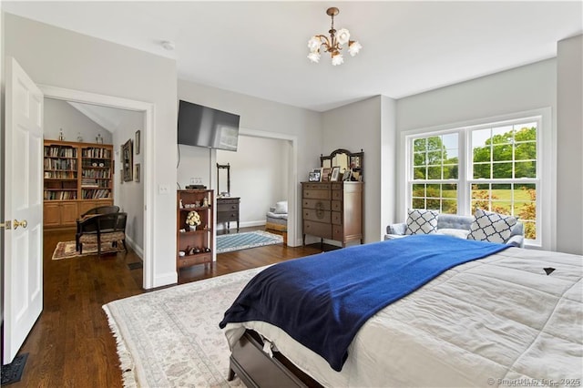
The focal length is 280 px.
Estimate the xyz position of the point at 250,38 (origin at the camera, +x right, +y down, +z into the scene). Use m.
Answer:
(-0.42, -1.59, 2.83)

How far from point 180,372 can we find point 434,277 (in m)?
1.65

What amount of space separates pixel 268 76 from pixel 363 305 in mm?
3439

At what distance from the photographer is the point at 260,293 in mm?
1539

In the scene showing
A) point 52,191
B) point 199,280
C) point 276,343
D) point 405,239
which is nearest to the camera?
point 276,343

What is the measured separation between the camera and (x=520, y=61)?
3.29 meters

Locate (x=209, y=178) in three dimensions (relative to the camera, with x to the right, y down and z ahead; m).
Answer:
(-1.30, -0.25, 4.41)

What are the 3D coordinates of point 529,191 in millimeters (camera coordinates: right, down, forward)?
(3000, -29, 3479)

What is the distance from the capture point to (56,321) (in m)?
2.40

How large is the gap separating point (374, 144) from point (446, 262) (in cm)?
328

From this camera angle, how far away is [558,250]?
9.35 ft

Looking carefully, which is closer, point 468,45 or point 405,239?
point 405,239

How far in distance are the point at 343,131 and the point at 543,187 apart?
9.87ft

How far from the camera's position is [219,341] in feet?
6.98

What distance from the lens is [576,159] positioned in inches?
107

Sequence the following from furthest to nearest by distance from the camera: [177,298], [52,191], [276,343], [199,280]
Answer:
[52,191] → [199,280] → [177,298] → [276,343]

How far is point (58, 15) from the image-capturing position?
246 centimetres

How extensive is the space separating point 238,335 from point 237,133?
332cm

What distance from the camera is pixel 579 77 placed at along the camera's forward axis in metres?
2.69

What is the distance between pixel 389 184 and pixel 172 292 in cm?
366

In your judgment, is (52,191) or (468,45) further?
(52,191)

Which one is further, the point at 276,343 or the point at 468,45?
the point at 468,45

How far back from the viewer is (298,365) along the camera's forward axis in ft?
3.93
